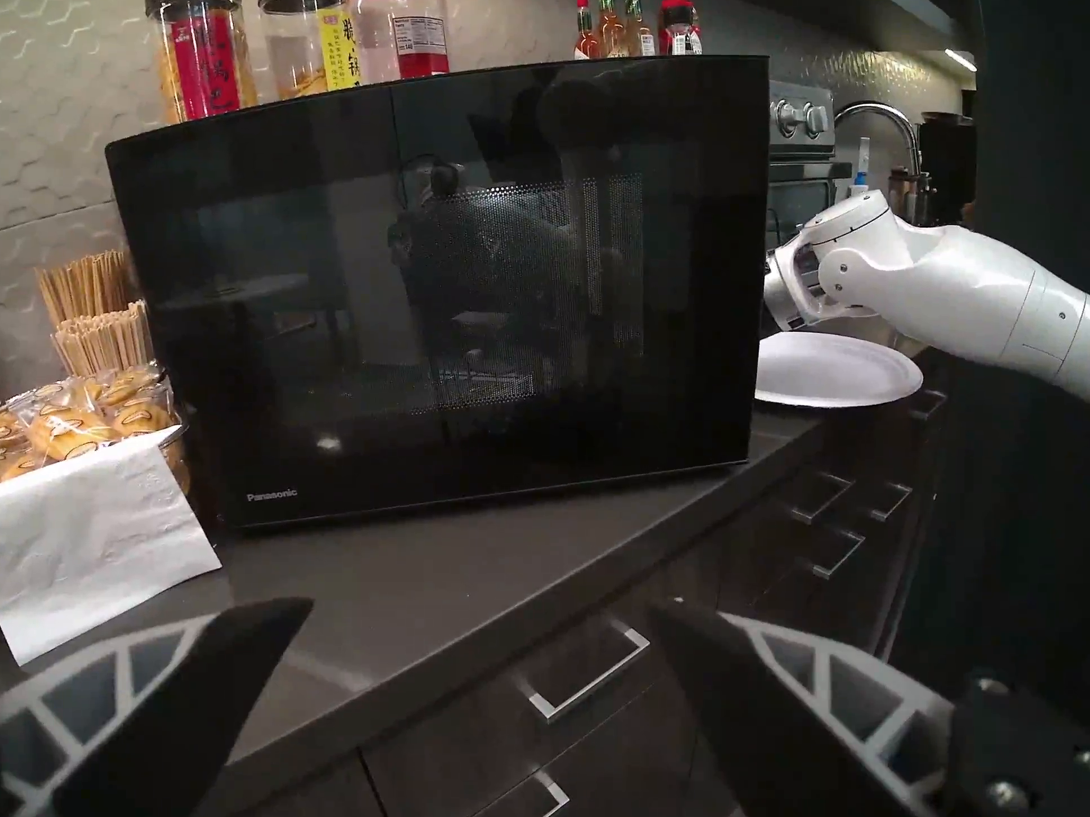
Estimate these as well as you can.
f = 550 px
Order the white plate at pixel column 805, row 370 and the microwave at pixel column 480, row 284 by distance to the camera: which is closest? the microwave
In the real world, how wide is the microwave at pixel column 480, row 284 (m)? approximately 0.289 metres
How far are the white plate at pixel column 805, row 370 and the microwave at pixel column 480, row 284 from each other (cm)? approximately 47.1 centimetres
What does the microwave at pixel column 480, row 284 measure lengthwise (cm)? approximately 42.6 centimetres
